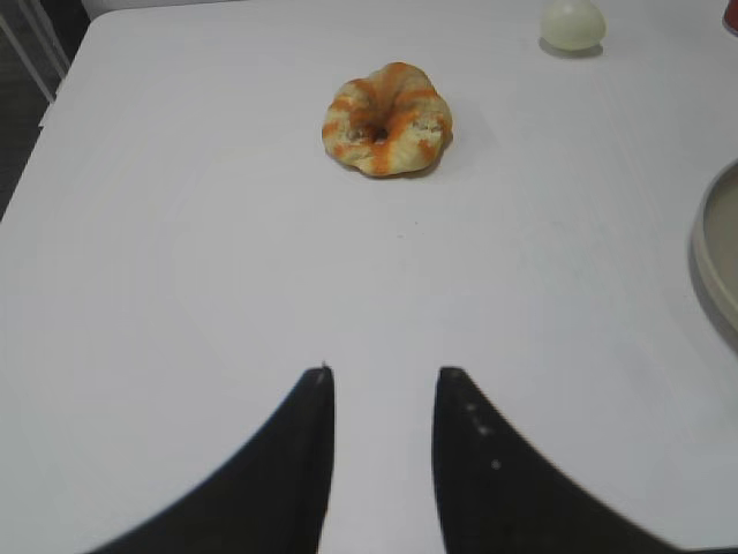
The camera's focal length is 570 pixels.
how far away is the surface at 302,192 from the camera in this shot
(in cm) 42.7 centimeters.
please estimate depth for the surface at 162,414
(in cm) 32.4 centimeters.
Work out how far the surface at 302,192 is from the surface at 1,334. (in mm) 216 millimeters.
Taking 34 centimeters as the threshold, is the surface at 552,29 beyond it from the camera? Yes.
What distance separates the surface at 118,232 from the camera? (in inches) 16.0 inches.
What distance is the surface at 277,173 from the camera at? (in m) 0.440 meters.
